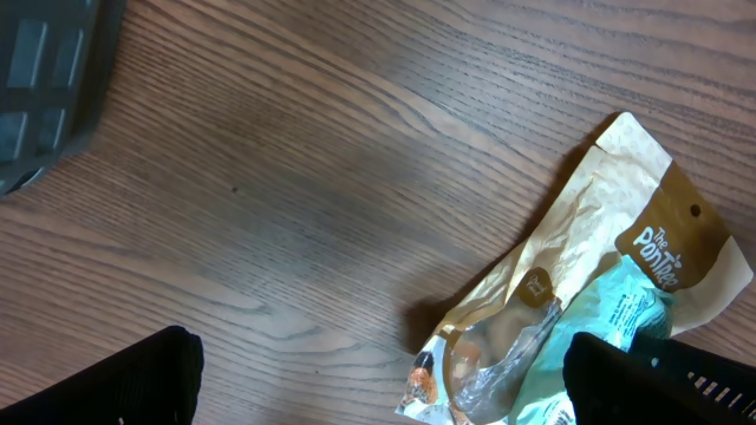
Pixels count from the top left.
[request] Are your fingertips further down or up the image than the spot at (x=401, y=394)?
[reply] Up.
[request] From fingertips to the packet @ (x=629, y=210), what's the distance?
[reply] 194 mm.
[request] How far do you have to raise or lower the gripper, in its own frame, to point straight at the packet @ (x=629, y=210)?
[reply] 23 mm down.
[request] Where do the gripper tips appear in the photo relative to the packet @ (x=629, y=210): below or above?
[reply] Below.
